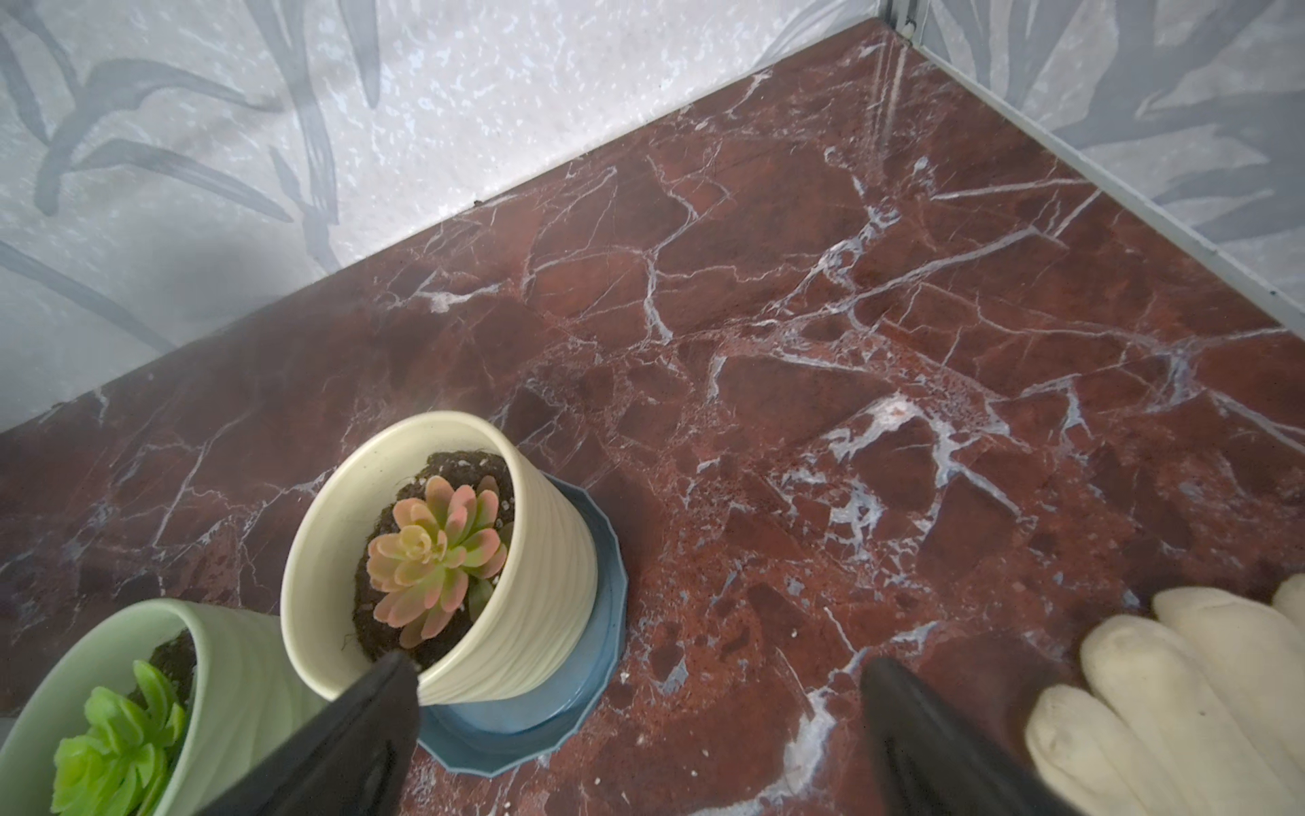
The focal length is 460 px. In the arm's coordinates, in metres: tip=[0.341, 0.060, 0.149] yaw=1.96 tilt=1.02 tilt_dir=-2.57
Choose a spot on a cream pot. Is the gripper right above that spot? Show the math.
Cream pot: pixel (545, 566)
Spot straight below the gripper: (726, 686)
Offset right in the image ≈ -0.056 m
Offset up in the image ≈ 0.037 m
Image right, in the arm's axes = (cos(yaw), sin(yaw)) = (cos(1.96), sin(1.96)) = (-0.379, 0.925)
Image up, in the arm's axes = (-sin(yaw), cos(yaw)) = (-0.925, -0.379)
Move = offset right × image right + offset up × image up = -0.056 × (-0.379, 0.925) + 0.037 × (-0.925, -0.379) = (-0.013, -0.066) m
Goal = tip + move = (0.341, 0.060) + (-0.013, -0.066) = (0.328, -0.006) m
Distance to move = √((-0.013)² + (-0.066)²) = 0.067 m
Lined up (within 0.02 m)? 0.067 ≥ 0.02, so no
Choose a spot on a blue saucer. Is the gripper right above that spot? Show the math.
Blue saucer: pixel (523, 728)
Spot straight below the gripper: (726, 686)
Offset right in the image ≈ -0.097 m
Offset up in the image ≈ -0.016 m
Image right, in the arm's axes = (cos(yaw), sin(yaw)) = (cos(1.96), sin(1.96)) = (-0.379, 0.925)
Image up, in the arm's axes = (-sin(yaw), cos(yaw)) = (-0.925, -0.379)
Move = offset right × image right + offset up × image up = -0.097 × (-0.379, 0.925) + (-0.016) × (-0.925, -0.379) = (0.052, -0.084) m
Goal = tip + move = (0.341, 0.060) + (0.052, -0.084) = (0.393, -0.024) m
Distance to move = √(0.052² + (-0.084)²) = 0.099 m
Lined up (within 0.02 m)? 0.099 ≥ 0.02, so no
